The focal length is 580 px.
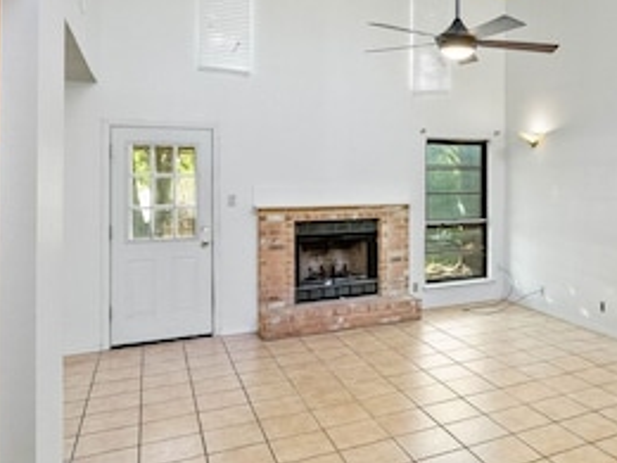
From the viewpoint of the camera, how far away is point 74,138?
225 inches

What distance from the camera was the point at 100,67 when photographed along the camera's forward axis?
223 inches

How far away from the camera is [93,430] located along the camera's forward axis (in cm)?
415

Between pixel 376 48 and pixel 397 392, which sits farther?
pixel 376 48

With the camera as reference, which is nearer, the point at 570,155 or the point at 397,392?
the point at 397,392

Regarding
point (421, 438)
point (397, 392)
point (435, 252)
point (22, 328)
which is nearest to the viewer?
point (22, 328)

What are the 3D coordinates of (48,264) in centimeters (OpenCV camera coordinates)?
(-104, 12, 292)

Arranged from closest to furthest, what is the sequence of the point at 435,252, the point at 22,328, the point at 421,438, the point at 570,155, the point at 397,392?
the point at 22,328, the point at 421,438, the point at 397,392, the point at 570,155, the point at 435,252

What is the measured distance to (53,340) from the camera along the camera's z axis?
122 inches

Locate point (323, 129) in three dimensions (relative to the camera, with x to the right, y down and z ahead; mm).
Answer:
(234, -1102, 6216)

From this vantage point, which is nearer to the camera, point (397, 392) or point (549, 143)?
point (397, 392)

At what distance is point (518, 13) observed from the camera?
622 centimetres

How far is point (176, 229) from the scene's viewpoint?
6014 millimetres

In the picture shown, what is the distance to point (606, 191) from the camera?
505cm

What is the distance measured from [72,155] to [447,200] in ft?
12.4

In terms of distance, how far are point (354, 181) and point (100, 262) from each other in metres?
2.43

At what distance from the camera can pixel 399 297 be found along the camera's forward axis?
6.26m

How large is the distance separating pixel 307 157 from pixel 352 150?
493mm

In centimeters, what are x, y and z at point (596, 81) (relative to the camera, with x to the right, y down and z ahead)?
(285, -148, 507)

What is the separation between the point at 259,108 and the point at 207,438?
3.29 metres

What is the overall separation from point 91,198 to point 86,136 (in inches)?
21.4

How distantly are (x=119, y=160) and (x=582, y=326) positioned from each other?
4.71 m

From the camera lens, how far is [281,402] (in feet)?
14.1
